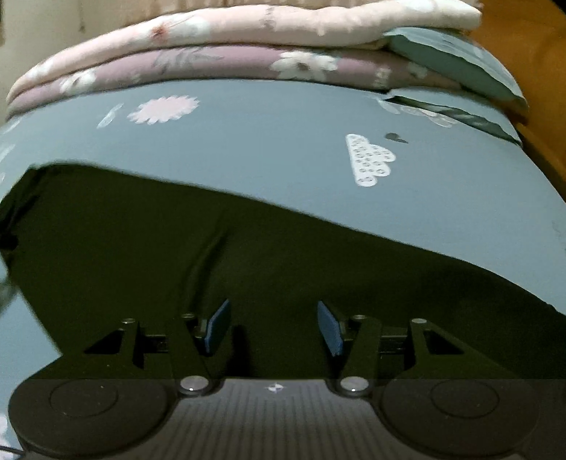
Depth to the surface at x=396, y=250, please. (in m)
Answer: 0.205 m
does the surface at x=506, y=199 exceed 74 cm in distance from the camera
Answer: nope
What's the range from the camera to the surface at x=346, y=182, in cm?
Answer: 28.9 cm
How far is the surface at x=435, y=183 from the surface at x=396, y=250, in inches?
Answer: 6.7 in
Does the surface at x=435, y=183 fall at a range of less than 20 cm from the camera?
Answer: nope
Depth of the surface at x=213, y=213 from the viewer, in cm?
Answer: 23.1 cm
